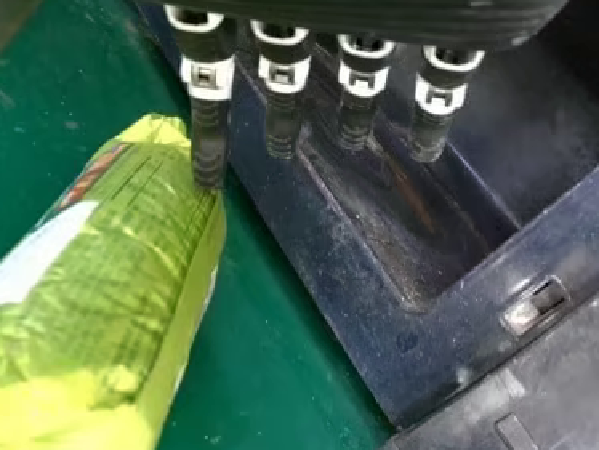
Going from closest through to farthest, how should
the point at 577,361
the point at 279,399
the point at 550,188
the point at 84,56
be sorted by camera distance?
the point at 577,361
the point at 279,399
the point at 84,56
the point at 550,188

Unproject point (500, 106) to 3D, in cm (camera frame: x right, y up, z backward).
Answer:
(17.5, 10.1, -48.4)

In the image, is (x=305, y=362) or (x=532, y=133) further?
(x=532, y=133)

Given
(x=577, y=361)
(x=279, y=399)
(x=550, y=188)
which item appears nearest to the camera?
(x=577, y=361)

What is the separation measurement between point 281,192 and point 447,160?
0.884ft

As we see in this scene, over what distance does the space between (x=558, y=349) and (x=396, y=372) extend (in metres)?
0.077

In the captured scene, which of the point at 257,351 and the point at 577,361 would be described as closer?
the point at 577,361

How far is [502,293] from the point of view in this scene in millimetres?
218

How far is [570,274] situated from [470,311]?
0.042 m

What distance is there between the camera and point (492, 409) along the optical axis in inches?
7.38

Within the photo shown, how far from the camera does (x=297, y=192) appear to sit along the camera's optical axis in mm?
269

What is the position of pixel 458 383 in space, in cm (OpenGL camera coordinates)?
(6.2, -6.4, -22.3)

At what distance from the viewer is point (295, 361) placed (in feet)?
0.795

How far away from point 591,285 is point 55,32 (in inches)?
10.19

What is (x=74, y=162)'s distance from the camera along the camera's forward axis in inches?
8.07

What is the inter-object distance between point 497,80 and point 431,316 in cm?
32.5

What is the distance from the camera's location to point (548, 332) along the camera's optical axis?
18.3 centimetres

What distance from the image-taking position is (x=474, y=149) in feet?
1.620

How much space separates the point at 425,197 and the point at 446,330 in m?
0.232

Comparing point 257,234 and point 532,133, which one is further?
point 532,133

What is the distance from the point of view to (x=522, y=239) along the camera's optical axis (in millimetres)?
215

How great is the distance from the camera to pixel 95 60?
0.272 metres

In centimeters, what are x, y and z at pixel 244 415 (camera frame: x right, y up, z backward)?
(-1.9, -6.5, -19.4)
